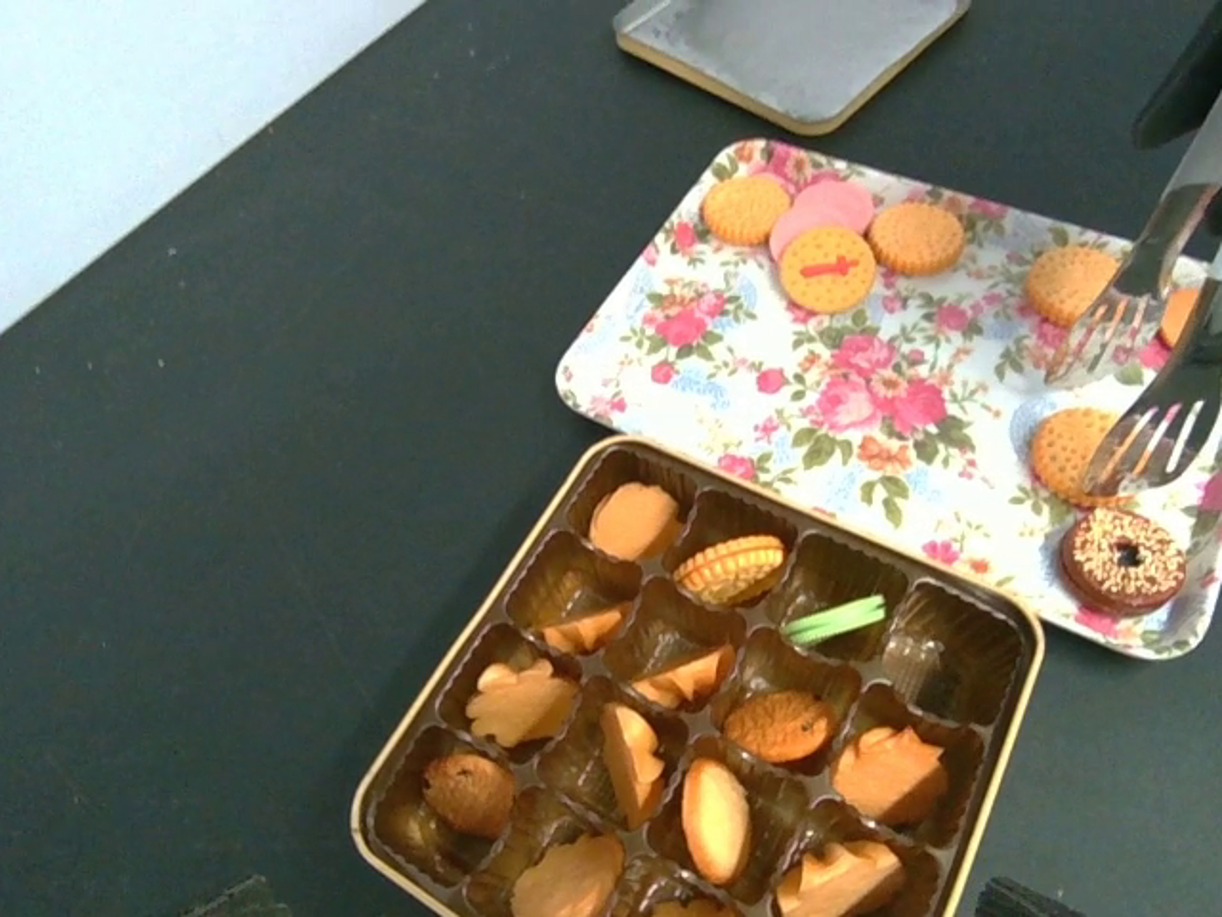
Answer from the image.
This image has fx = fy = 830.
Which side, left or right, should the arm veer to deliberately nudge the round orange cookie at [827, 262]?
right

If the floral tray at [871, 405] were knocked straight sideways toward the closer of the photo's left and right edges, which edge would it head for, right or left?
right

